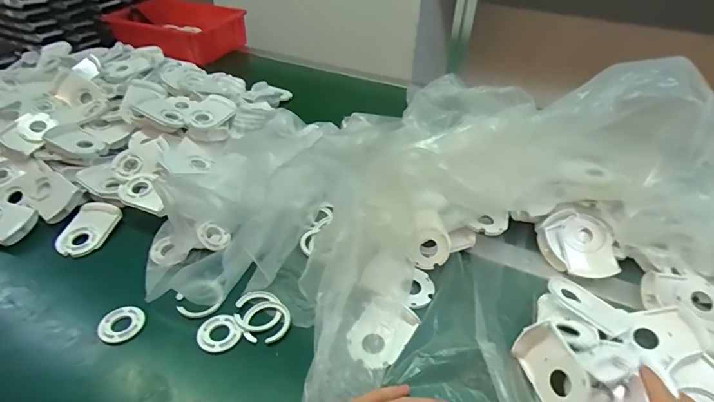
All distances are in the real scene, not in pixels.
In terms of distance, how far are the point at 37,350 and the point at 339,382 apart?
32.0cm

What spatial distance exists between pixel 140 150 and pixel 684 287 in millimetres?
739

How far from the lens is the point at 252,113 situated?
718 millimetres

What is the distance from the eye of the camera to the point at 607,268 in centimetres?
53.3

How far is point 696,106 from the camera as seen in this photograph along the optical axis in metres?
0.451

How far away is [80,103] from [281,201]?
1.499ft

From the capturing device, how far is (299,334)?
461 mm

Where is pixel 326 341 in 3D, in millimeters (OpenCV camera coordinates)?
(-29, 134, 412)

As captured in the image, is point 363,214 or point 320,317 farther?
point 363,214

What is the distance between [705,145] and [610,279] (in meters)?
0.180

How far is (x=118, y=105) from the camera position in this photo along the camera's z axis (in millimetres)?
700

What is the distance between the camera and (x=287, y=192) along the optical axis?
53.9 centimetres

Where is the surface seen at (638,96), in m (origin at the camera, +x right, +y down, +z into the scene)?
(0.299, -0.111, 0.457)

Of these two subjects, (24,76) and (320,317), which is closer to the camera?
(320,317)

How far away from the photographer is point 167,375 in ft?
1.384

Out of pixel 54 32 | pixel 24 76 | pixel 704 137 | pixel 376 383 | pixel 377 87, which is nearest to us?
pixel 376 383

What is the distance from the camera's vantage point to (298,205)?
1.903ft

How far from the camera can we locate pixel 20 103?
67.9 cm

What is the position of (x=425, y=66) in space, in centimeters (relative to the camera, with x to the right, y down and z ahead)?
(23.1, -45.5, 145.1)

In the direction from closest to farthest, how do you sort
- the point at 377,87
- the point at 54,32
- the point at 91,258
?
the point at 91,258, the point at 54,32, the point at 377,87

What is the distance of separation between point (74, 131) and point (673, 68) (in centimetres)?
80.3

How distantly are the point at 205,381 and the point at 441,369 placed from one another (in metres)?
0.232
